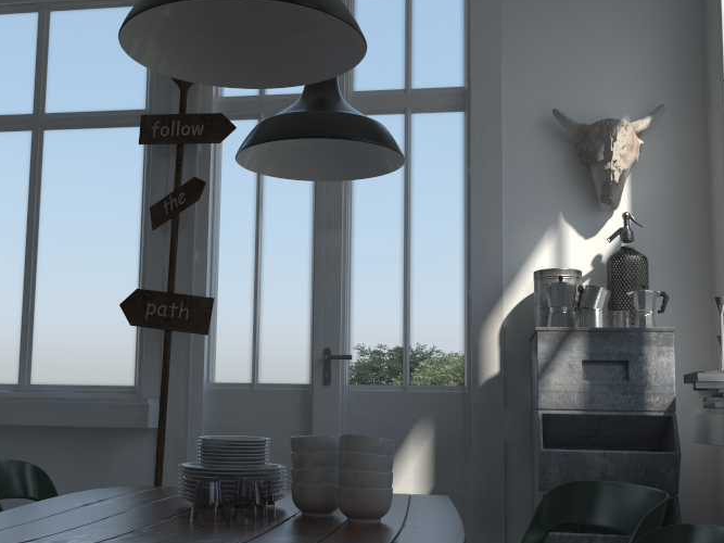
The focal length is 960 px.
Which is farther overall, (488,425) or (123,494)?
(488,425)

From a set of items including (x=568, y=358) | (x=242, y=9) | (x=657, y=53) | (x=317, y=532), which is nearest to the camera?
(x=317, y=532)

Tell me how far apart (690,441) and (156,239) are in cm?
261

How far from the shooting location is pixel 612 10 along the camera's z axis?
4.53 m

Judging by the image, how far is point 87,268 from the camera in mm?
4754

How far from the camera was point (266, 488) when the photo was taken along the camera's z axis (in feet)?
31.5

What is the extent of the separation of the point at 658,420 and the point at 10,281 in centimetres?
315

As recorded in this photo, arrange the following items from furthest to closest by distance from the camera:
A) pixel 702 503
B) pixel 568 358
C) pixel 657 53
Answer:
pixel 657 53 → pixel 702 503 → pixel 568 358

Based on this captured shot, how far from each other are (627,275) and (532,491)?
1.01 m

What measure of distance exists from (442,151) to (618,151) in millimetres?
809

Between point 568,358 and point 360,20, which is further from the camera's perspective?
point 360,20

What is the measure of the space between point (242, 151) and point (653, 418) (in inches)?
72.9

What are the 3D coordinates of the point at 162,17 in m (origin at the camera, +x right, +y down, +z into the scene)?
(-0.55, -0.69, 2.62)

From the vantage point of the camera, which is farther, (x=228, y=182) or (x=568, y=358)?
(x=228, y=182)

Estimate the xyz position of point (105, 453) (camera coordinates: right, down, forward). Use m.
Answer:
(-1.23, 0.87, 4.55)

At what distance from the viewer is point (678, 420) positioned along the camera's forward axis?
424 centimetres

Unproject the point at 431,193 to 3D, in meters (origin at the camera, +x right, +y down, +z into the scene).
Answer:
(0.33, -0.37, 4.58)

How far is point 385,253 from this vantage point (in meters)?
4.57

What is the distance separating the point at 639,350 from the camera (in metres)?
3.67

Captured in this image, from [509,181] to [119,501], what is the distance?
2491 millimetres

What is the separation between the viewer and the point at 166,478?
4472 mm

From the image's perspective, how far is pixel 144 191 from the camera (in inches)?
187

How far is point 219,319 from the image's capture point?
182 inches
